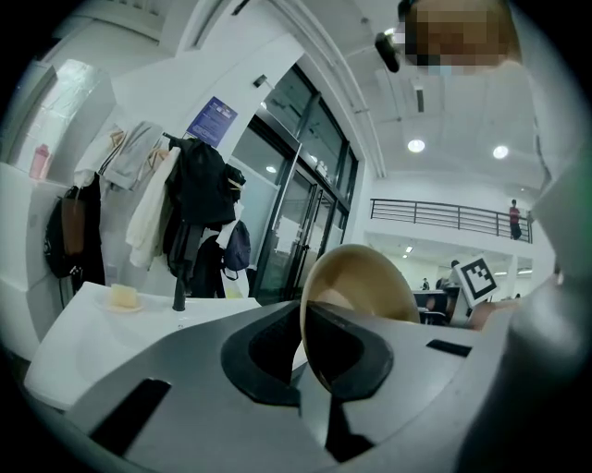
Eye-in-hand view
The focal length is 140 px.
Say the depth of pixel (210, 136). Depth: 36.4 inches.
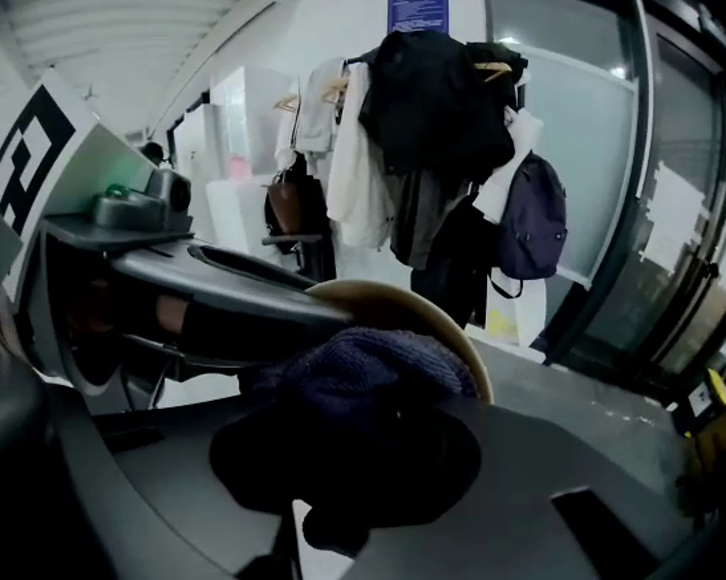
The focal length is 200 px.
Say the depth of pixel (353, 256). Depth: 52.1 inches.
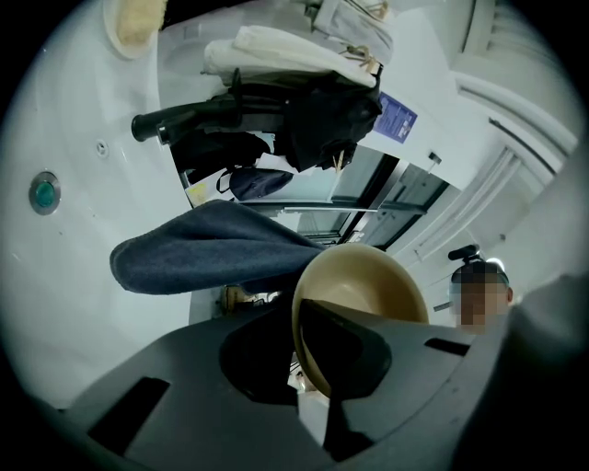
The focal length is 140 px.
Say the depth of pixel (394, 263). Depth: 4.9 inches.
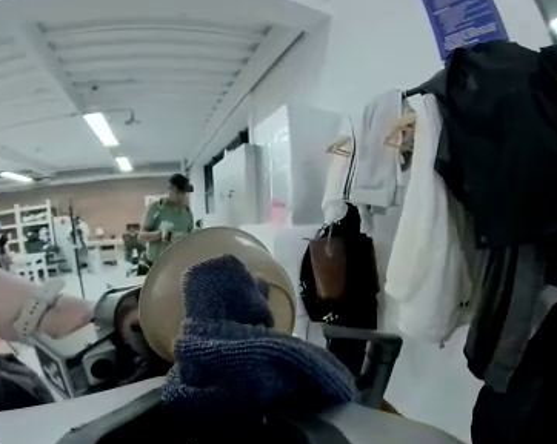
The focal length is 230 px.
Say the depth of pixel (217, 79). Depth: 95.3 inches.
